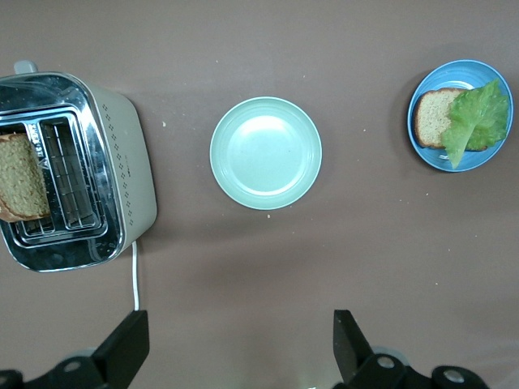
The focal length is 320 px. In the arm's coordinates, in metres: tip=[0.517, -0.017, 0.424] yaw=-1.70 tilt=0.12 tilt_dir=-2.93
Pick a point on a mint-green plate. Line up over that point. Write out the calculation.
Mint-green plate: at (265, 153)
Spot straight below the gripper: (247, 186)
Error right in the picture ≈ 0.035 m
Error up in the picture ≈ 0.060 m
Picture right, in the arm's axes = (cos(yaw), sin(yaw)) = (cos(-1.70), sin(-1.70)) = (-0.129, -0.992)
Picture up, in the arm's axes = (-sin(yaw), cos(yaw)) = (0.992, -0.129)
Move = error right × picture right + error up × picture up = 0.035 × (-0.129, -0.992) + 0.060 × (0.992, -0.129) = (0.055, -0.042) m
Target = tip + move = (0.517, -0.017) + (0.055, -0.042) = (0.572, -0.059) m
Length of the move = √(0.055² + (-0.042)²) = 0.069 m
Lined up before moving (within 0.02 m)? 0.069 ≥ 0.02, so no
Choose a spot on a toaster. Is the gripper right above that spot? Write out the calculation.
Toaster: at (83, 130)
Spot straight below the gripper: (247, 186)
Error right in the picture ≈ -0.196 m
Error up in the picture ≈ 0.103 m
Picture right, in the arm's axes = (cos(yaw), sin(yaw)) = (cos(-1.70), sin(-1.70)) = (-0.129, -0.992)
Picture up, in the arm's axes = (-sin(yaw), cos(yaw)) = (0.992, -0.129)
Move = error right × picture right + error up × picture up = -0.196 × (-0.129, -0.992) + 0.103 × (0.992, -0.129) = (0.127, 0.181) m
Target = tip + move = (0.517, -0.017) + (0.127, 0.181) = (0.644, 0.164) m
Length of the move = √(0.127² + 0.181²) = 0.221 m
Lined up (within 0.02 m)? 0.221 ≥ 0.02, so no
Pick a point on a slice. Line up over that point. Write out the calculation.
Slice: at (24, 202)
Spot straight below the gripper: (247, 186)
Error right in the picture ≈ -0.270 m
Error up in the picture ≈ 0.018 m (measured in the arm's xy plane; from this camera angle, the point appears below the landing spot)
Picture right, in the arm's axes = (cos(yaw), sin(yaw)) = (cos(-1.70), sin(-1.70)) = (-0.129, -0.992)
Picture up, in the arm's axes = (-sin(yaw), cos(yaw)) = (0.992, -0.129)
Move = error right × picture right + error up × picture up = -0.270 × (-0.129, -0.992) + 0.018 × (0.992, -0.129) = (0.053, 0.266) m
Target = tip + move = (0.517, -0.017) + (0.053, 0.266) = (0.570, 0.249) m
Length of the move = √(0.053² + 0.266²) = 0.271 m
Lined up before moving (within 0.02 m)? 0.271 ≥ 0.02, so no
